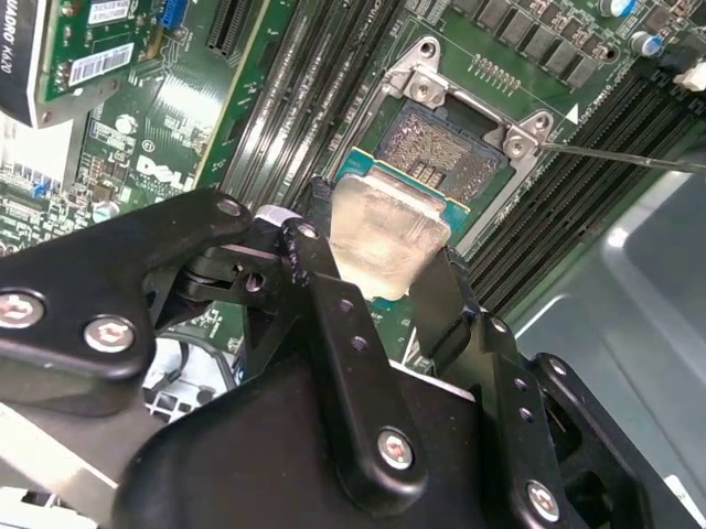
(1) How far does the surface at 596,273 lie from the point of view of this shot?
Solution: 20.4 cm.
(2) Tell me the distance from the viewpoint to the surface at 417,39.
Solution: 16.0 cm.
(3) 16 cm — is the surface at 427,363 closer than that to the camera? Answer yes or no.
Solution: No.
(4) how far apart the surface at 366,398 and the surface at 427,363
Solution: 19.8 cm.
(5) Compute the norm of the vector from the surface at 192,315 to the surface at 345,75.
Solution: 11.3 cm.
